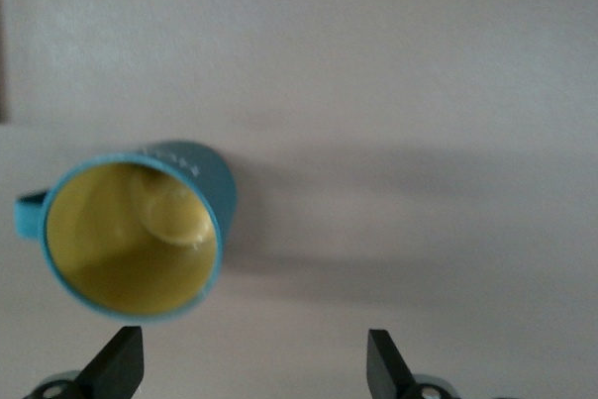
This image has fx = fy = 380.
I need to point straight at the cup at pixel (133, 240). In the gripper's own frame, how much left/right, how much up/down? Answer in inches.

Move 3.5in left and 0.8in up.

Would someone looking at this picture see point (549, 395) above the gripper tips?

No.

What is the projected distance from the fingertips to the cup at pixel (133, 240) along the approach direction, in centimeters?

9.3cm from the fingertips.

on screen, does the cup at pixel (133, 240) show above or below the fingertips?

In the shot, the cup at pixel (133, 240) is above the fingertips.

